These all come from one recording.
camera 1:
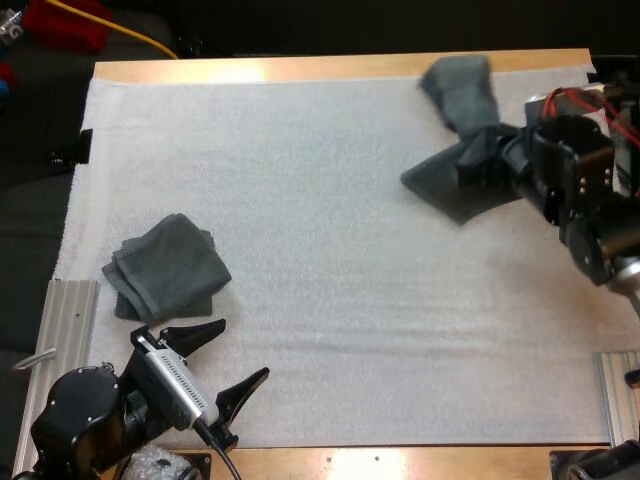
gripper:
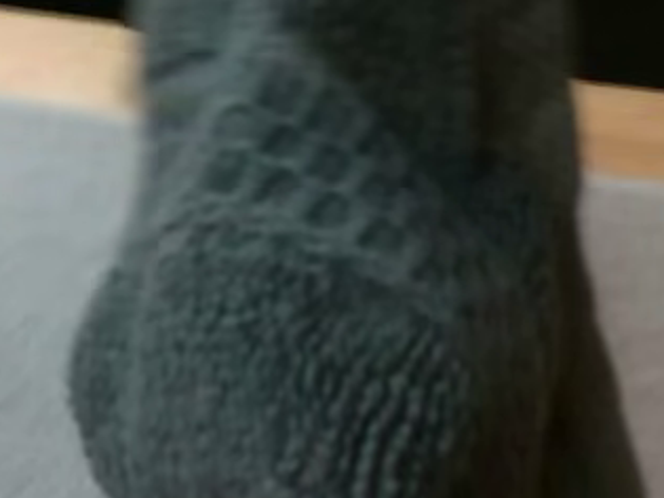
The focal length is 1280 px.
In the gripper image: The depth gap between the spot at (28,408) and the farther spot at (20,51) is 117 millimetres.
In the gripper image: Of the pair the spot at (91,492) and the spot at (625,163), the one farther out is the spot at (625,163).
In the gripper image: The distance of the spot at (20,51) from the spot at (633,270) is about 283 millimetres.
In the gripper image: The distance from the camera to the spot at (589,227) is 497 millimetres.
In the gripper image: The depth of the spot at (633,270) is 483 millimetres.
